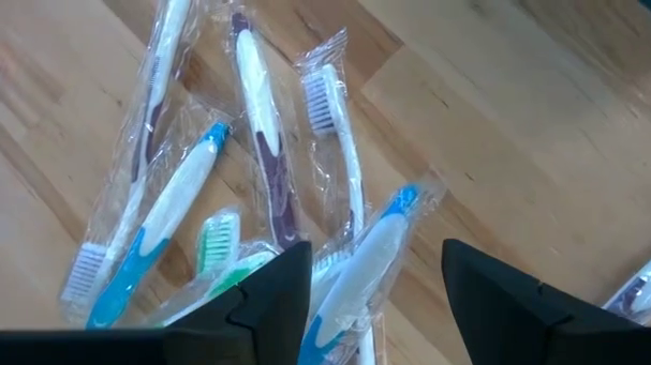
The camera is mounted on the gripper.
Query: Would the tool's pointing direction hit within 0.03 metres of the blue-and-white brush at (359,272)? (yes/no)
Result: yes
